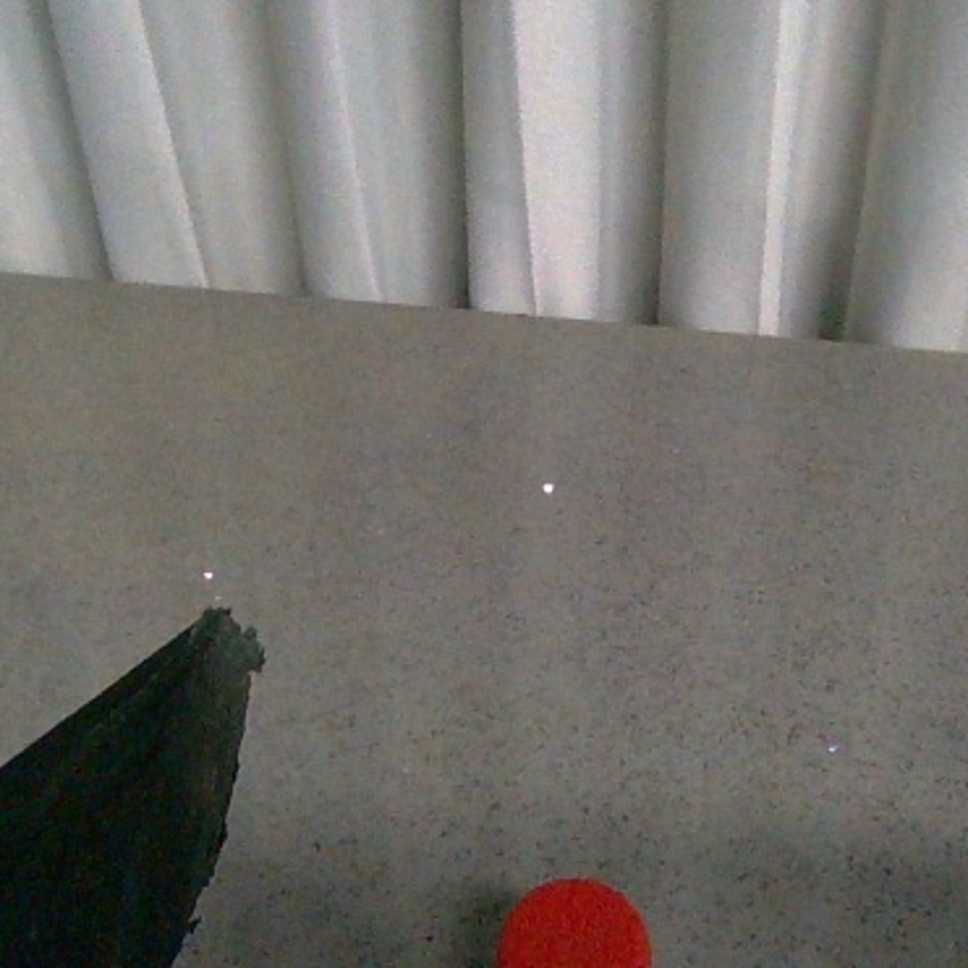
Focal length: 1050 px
**How far is the red button from the end of the gripper fingers? No need to be exact.**
approx. 0.19 m

